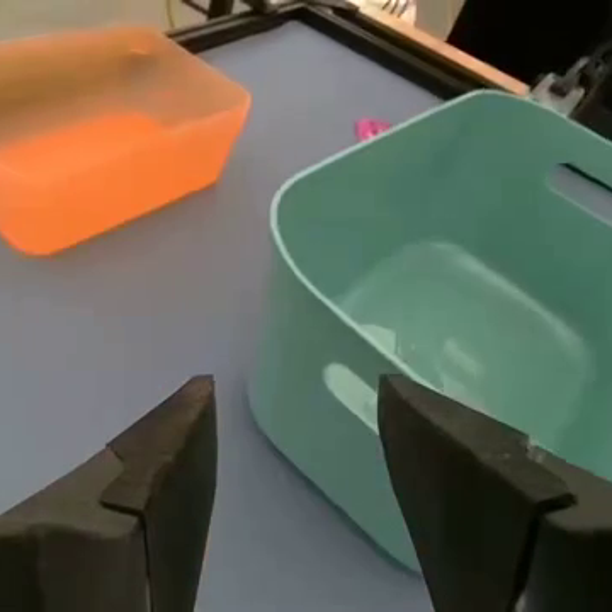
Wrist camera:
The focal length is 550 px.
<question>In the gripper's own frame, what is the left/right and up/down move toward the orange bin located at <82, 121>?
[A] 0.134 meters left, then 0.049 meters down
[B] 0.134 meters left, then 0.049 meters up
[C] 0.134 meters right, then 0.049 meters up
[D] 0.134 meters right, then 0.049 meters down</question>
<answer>[B] 0.134 meters left, then 0.049 meters up</answer>
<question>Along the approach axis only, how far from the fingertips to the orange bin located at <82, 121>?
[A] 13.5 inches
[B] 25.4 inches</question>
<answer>[A] 13.5 inches</answer>
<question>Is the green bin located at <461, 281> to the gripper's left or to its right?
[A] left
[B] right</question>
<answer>[B] right</answer>
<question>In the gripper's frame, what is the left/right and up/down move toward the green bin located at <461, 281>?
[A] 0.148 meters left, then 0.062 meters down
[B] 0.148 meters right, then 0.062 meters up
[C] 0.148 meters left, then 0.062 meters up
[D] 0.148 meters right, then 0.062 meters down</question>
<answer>[D] 0.148 meters right, then 0.062 meters down</answer>
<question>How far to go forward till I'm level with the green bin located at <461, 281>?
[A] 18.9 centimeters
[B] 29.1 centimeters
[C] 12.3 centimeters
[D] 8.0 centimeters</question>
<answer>[B] 29.1 centimeters</answer>
